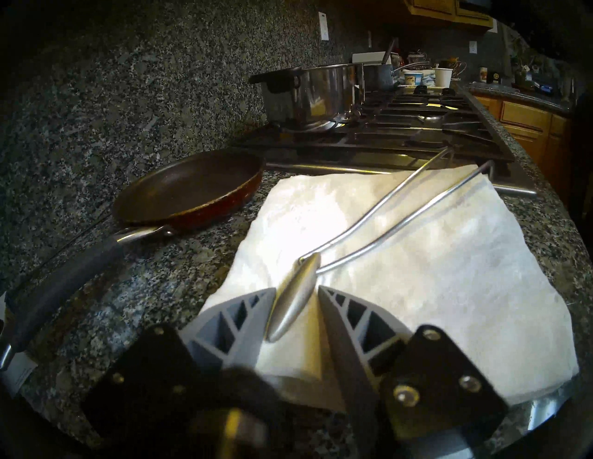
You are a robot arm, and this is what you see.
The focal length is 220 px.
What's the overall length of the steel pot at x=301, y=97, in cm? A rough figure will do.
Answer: ~18 cm
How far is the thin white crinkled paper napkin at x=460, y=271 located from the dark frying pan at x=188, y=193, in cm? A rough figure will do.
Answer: ~32 cm
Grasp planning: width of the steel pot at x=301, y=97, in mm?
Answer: ~93 mm
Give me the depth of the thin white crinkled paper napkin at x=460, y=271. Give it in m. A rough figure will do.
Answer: ~0.10 m
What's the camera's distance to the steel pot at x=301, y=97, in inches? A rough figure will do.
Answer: ~14 in
